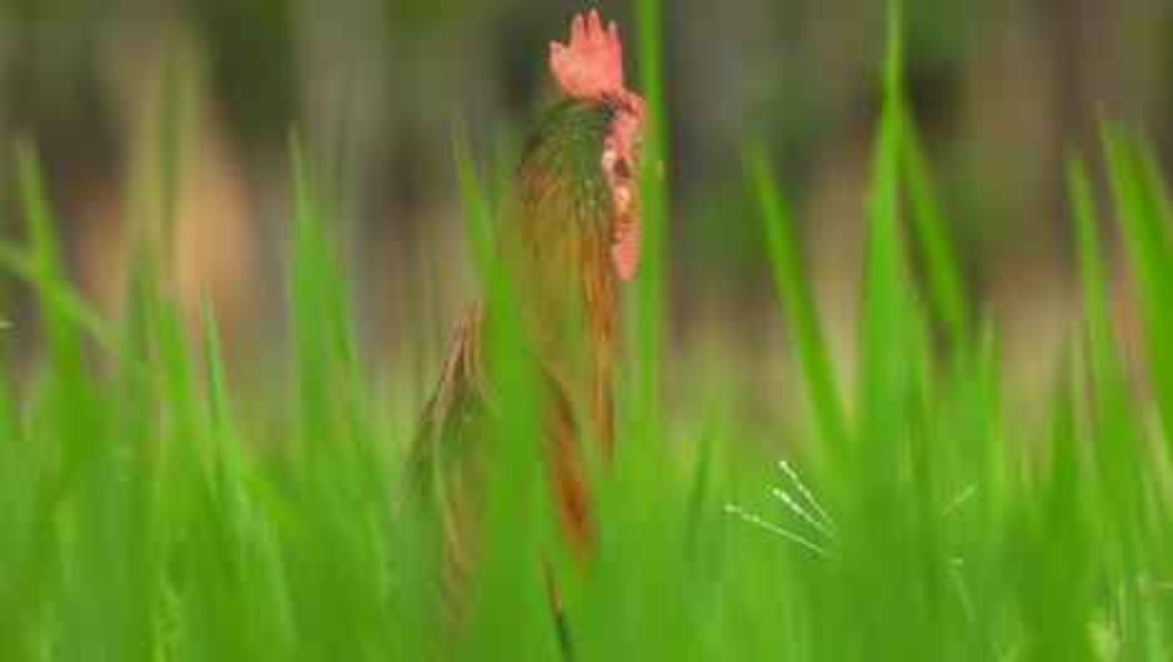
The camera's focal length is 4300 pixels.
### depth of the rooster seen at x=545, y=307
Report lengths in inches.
71.3 inches

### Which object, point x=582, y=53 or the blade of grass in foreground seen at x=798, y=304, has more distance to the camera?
point x=582, y=53

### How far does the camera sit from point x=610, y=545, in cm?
152.1 centimeters

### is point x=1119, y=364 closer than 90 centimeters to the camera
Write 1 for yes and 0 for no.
0

